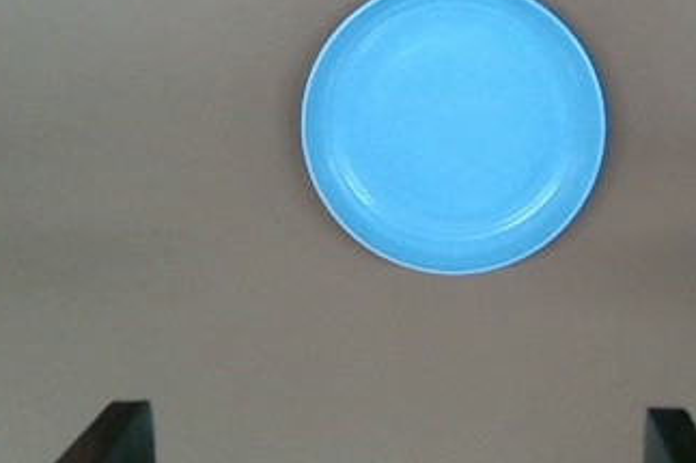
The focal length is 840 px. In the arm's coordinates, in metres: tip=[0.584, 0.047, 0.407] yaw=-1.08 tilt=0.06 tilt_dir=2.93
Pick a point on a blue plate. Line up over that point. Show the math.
Blue plate: pixel (453, 108)
Where the gripper would land: (464, 114)
Gap right in the picture ~ -0.008 m
Gap up in the picture ~ 0.004 m
Picture right, in the arm's axes = (cos(yaw), sin(yaw)) = (cos(-1.08), sin(-1.08)) = (0.471, -0.882)
Picture up, in the arm's axes = (-sin(yaw), cos(yaw)) = (0.882, 0.471)
Move = gap right * picture right + gap up * picture up = -0.008 * (0.471, -0.882) + 0.004 * (0.882, 0.471) = (0.000, 0.009) m
New position = tip + move = (0.584, 0.047) + (0.000, 0.009) = (0.584, 0.056) m
Length of the move = sqrt(0.000**2 + 0.009**2) = 0.009 m
Already lined up (within 0.02 m)? 0.009 < 0.02, so yes
